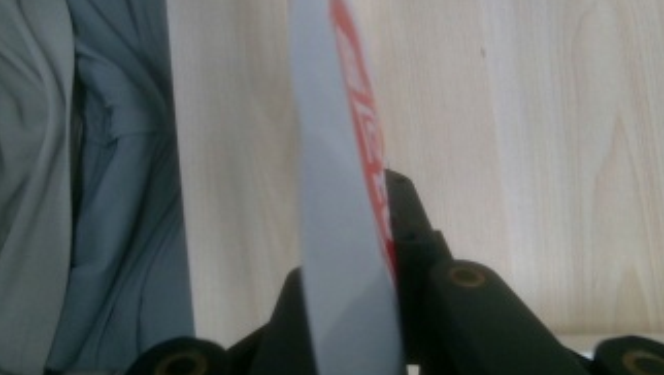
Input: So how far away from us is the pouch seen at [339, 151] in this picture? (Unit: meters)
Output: About 0.076 meters
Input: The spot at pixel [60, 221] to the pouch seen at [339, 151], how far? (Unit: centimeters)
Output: About 31.0 centimeters
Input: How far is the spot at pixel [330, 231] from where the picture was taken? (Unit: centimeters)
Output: About 7.2 centimeters
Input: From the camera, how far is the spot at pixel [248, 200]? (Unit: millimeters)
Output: About 275 millimeters
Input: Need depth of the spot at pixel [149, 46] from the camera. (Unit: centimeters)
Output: About 33.3 centimeters
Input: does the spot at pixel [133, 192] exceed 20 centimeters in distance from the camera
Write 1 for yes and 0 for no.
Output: 1
